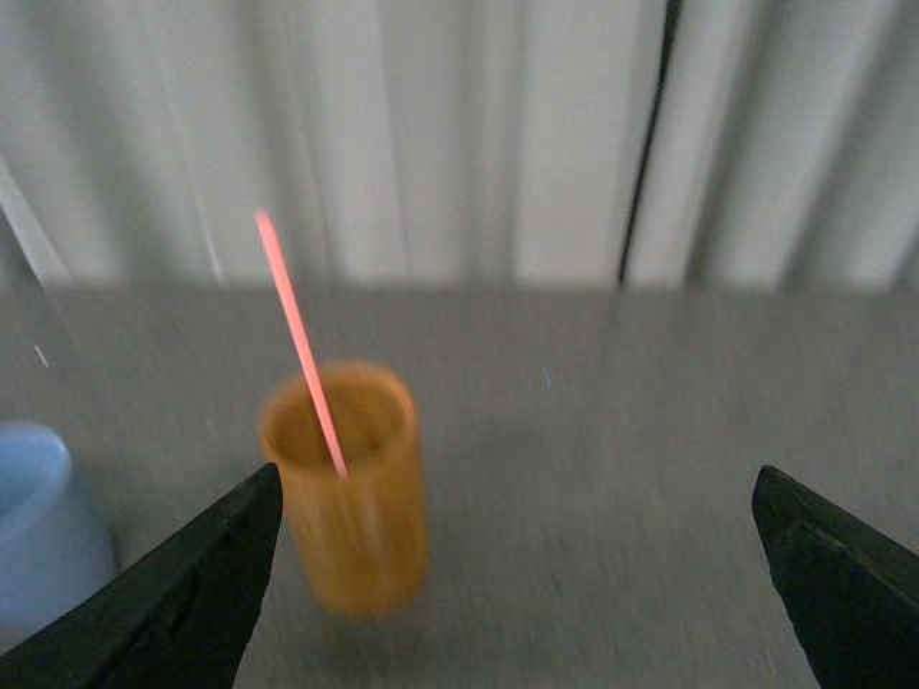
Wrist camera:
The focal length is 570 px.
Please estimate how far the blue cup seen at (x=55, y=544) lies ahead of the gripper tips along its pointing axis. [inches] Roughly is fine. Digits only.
5

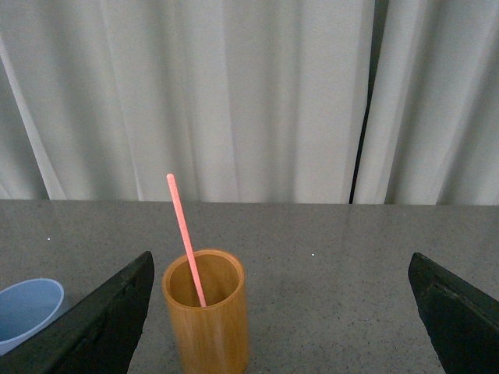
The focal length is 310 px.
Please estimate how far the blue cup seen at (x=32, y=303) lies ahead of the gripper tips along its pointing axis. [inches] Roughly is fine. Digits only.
6

